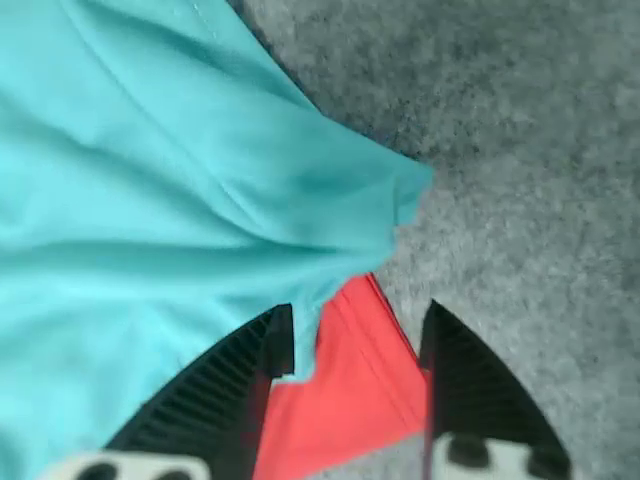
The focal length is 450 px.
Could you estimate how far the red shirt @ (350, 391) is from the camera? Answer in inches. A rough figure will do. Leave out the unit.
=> 7
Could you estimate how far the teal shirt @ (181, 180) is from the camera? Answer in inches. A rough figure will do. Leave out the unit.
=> 6
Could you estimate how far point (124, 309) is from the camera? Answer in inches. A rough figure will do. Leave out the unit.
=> 7
